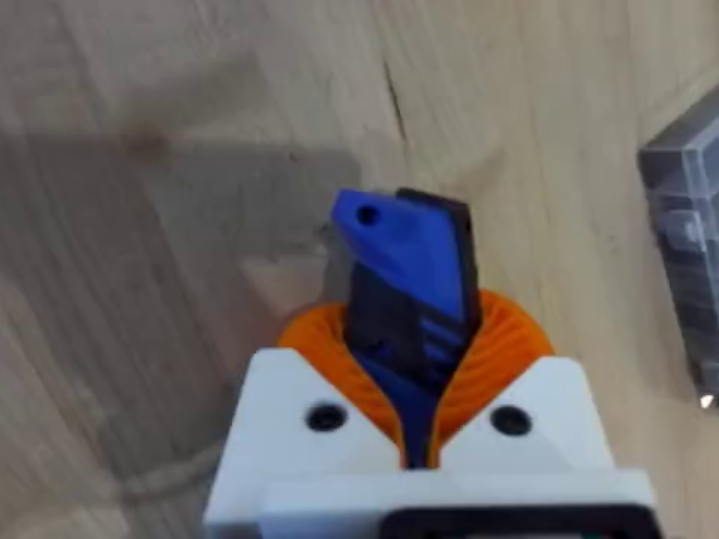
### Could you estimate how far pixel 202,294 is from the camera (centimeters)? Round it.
Somewhere near 17 centimetres.

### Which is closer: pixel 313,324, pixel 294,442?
Pixel 294,442 is closer.

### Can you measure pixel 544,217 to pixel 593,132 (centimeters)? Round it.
Roughly 5 centimetres.

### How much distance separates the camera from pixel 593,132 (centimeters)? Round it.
Its depth is about 25 centimetres.

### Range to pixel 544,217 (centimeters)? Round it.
24 centimetres, roughly.

